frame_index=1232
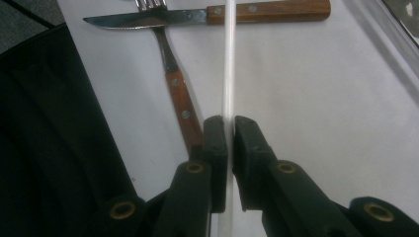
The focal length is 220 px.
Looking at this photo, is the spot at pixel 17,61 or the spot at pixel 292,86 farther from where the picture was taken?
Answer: the spot at pixel 17,61
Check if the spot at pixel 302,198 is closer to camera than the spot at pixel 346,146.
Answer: yes
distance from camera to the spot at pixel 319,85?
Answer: 16.8 centimetres
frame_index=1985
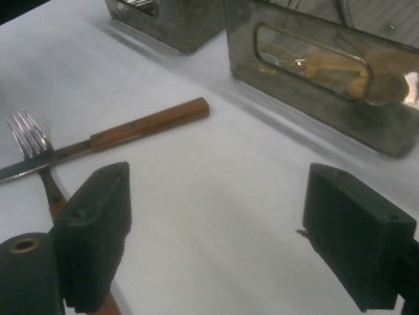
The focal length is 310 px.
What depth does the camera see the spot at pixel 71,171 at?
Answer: 23.2 centimetres
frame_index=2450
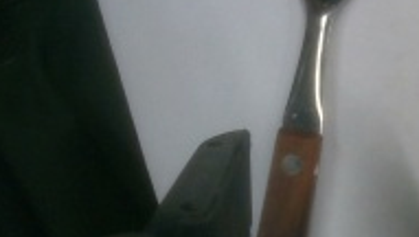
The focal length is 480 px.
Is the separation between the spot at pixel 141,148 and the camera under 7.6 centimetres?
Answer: no
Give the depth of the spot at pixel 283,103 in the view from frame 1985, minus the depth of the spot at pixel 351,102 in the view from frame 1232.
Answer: 8.3 centimetres
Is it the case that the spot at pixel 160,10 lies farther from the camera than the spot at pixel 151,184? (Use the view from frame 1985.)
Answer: yes
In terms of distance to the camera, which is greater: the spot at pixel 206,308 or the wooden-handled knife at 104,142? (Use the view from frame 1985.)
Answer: the wooden-handled knife at 104,142
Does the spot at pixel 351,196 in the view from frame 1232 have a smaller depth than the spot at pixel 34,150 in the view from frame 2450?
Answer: yes
